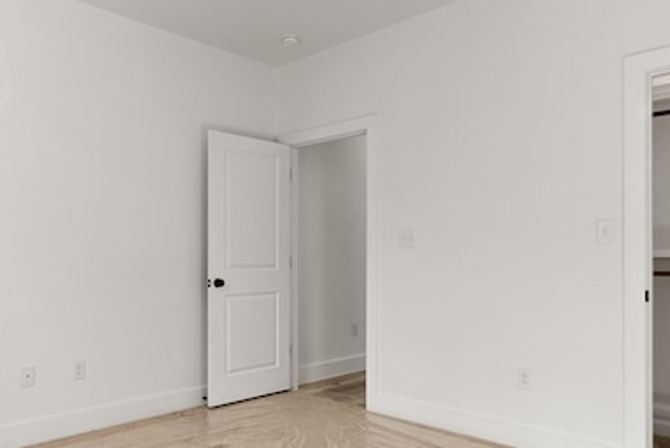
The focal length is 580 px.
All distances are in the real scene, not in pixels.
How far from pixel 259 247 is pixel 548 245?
2.12 m

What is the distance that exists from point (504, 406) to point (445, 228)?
44.9 inches

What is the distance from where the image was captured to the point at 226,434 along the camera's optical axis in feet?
11.6

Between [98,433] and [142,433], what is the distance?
28 cm

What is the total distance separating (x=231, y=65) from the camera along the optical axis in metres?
4.58

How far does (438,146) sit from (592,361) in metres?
1.58

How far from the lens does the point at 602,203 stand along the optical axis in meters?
3.25

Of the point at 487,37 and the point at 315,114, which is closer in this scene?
the point at 487,37

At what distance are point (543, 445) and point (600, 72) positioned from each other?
207cm

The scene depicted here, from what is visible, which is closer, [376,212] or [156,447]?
[156,447]

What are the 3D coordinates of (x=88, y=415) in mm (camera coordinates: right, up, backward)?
(-1578, -1226, -3507)

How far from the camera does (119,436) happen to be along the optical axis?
3.42 m

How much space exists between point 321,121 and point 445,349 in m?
1.98

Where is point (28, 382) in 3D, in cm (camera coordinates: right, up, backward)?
(-183, -95, -325)

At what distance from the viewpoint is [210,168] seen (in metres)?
4.23

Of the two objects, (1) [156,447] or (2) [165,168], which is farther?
(2) [165,168]

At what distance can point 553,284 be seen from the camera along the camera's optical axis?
3.39 m

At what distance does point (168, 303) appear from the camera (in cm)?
405

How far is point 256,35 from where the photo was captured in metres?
4.22

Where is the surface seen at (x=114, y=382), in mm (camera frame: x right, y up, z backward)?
(-1471, -1056, -3678)

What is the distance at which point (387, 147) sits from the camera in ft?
13.7
